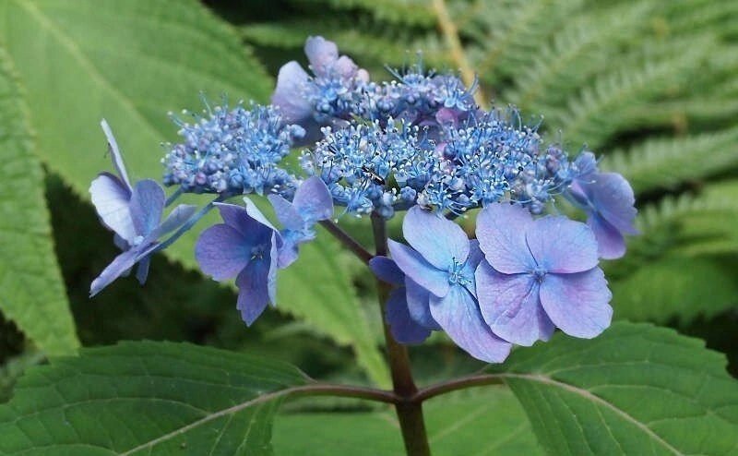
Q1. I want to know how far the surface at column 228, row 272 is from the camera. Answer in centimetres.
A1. 34.2 cm or so.

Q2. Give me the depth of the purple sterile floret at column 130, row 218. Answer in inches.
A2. The depth is 14.0 in.

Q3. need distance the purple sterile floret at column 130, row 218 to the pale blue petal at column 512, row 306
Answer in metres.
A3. Looks like 0.094 m.

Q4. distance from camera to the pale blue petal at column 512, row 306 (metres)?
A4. 0.341 m from the camera.

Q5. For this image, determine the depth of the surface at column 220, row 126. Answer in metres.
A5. I'd say 0.363 m.

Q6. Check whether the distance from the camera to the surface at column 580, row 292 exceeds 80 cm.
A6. Nope

